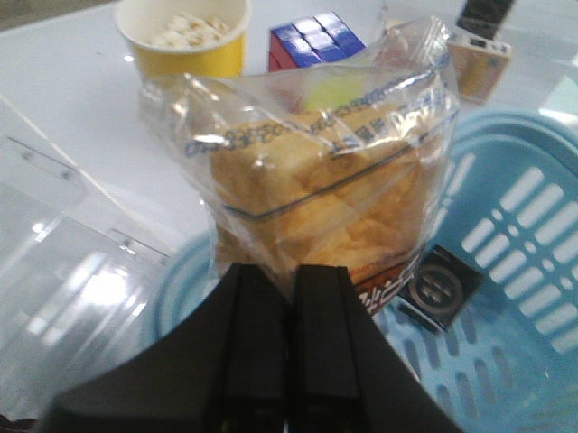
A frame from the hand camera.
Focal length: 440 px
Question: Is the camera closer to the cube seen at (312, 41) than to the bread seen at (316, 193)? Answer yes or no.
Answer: no

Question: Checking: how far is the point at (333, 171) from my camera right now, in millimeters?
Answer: 123 mm

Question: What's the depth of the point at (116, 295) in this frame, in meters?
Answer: 0.430 m

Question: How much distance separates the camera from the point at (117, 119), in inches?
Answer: 22.0 in

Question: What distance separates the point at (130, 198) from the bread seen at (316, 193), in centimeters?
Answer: 41.6 cm

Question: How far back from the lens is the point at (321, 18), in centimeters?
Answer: 54.1 cm

